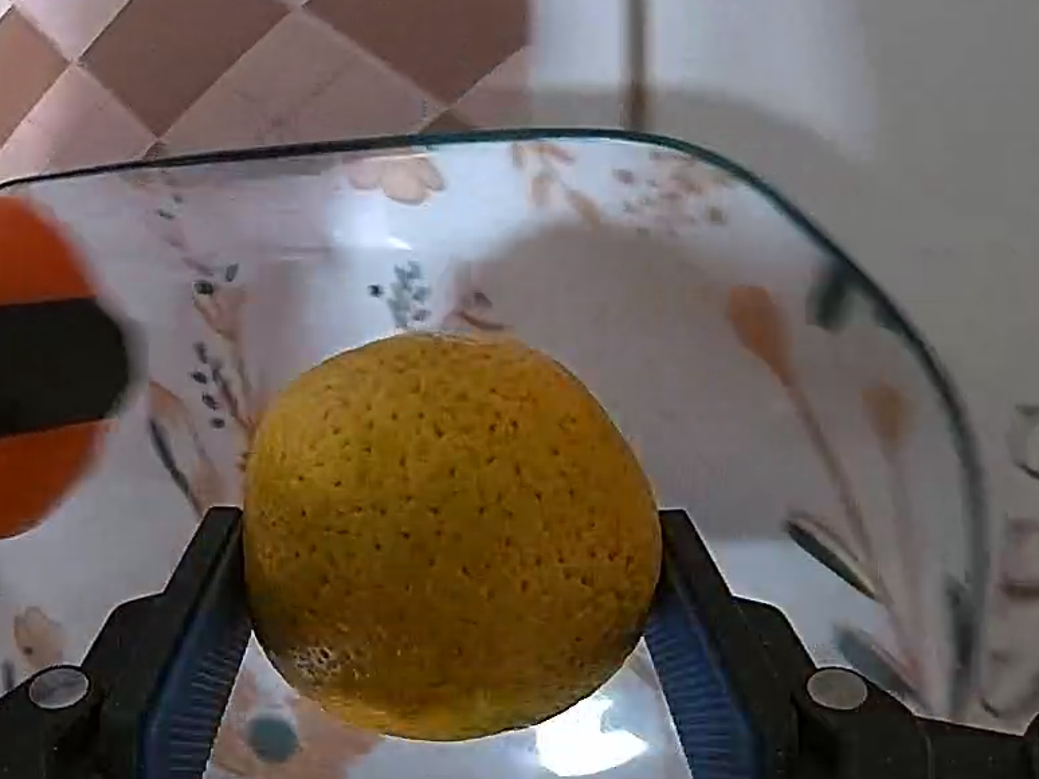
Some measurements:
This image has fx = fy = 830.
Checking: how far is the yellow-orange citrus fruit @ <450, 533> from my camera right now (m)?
0.082
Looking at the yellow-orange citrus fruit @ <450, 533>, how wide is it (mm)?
49
